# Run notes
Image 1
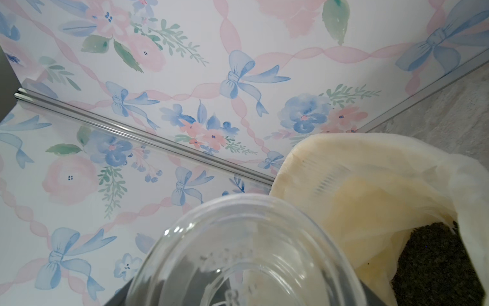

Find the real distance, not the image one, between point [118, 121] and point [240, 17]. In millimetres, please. 600mm.
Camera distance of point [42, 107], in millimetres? 727mm.
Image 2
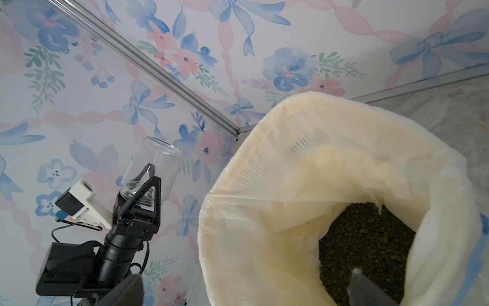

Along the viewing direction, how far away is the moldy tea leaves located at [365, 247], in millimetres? 378mm.
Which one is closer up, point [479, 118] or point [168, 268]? Point [479, 118].
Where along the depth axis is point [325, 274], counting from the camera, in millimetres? 419mm.
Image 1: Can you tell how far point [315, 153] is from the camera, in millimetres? 294mm.
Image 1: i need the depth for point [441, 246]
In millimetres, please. 335mm.
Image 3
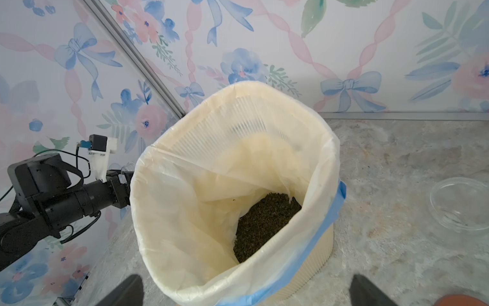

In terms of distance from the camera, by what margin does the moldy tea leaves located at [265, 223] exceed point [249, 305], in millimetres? 254mm.
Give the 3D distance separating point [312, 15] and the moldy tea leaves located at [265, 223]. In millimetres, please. 445mm.
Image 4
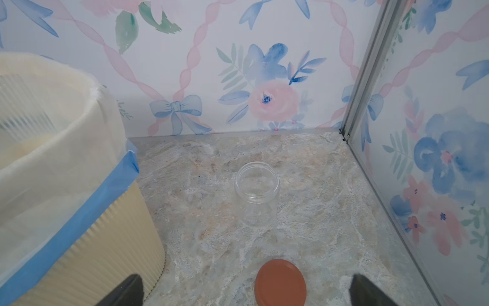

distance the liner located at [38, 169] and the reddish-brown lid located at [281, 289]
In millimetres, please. 334mm.
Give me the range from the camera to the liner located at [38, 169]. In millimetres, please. 145mm.
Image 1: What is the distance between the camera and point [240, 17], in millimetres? 442mm.
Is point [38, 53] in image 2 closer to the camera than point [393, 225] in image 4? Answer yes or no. No.
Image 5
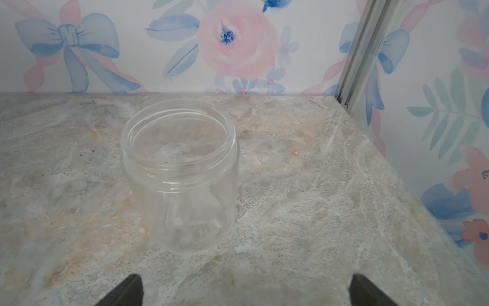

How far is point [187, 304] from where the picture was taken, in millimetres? 166mm.
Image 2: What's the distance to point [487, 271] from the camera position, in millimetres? 292mm.
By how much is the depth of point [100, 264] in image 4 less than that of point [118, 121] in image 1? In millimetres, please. 583mm.
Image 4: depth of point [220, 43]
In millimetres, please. 524mm.
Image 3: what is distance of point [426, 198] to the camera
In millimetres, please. 420mm.
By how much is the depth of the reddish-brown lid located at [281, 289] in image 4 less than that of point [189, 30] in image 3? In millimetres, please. 309mm.
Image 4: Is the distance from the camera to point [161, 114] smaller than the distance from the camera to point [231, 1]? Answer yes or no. No.
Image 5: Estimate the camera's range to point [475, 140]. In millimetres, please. 241mm.
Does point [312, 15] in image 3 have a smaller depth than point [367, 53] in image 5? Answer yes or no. No.
